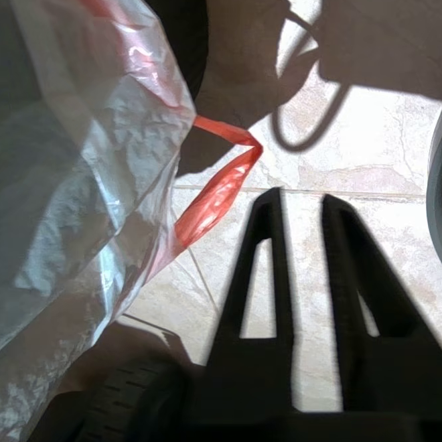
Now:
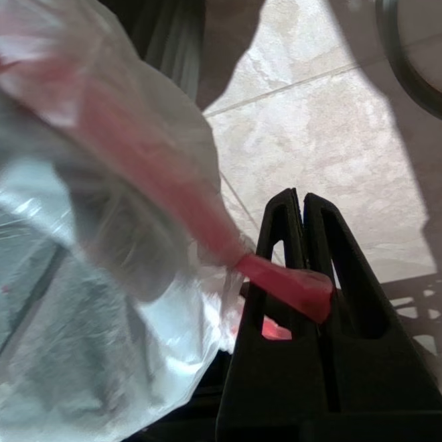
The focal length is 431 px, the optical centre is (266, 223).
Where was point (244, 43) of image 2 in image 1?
[245, 121]
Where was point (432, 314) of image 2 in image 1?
out of view
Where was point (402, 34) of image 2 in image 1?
out of view
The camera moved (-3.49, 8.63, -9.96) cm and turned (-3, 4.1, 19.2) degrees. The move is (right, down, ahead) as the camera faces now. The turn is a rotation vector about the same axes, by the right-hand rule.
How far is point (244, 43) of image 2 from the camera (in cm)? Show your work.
Match in image 1: (245, 121)
Lens distortion: small
With the camera's turn undone = (245, 121) rotated by (3, -4.1, -19.2) degrees = (177, 114)
Shift in y = 114 - 43 = 71 px
Pixels from centre = 114 - 223 = -109 px
Depth = (focal length * move down - pixels from centre * move ahead) / shift = (431 * 8.63 - (-109) * (-9.96)) / 71 = (3719.53 - 1085.64) / 71 = 2633.89 / 71 = 37.1 cm
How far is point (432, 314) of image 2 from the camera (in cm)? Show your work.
Match in image 1: out of view, so can't triangulate
Depth by eye ~ 66.6 cm
